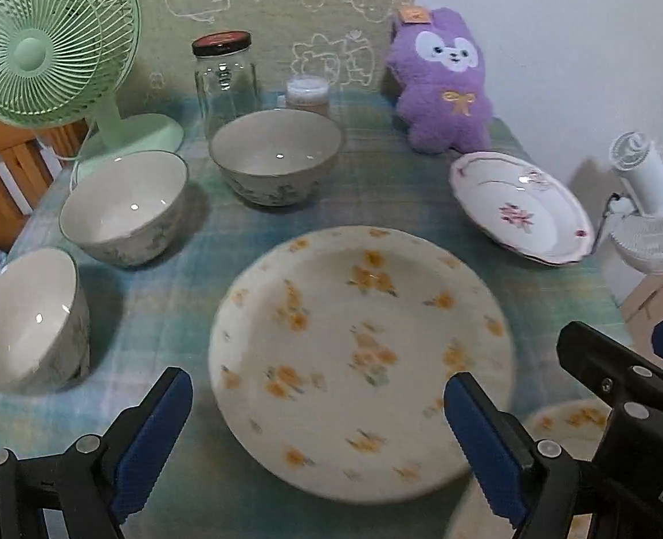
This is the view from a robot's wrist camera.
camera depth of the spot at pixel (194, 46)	0.324 m
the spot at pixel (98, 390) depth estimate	0.221 m
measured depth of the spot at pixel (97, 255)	0.240 m
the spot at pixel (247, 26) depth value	0.414 m
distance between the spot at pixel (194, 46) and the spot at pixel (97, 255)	0.262 m
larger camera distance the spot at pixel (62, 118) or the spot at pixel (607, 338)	The spot at pixel (62, 118)
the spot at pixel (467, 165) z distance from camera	0.368 m
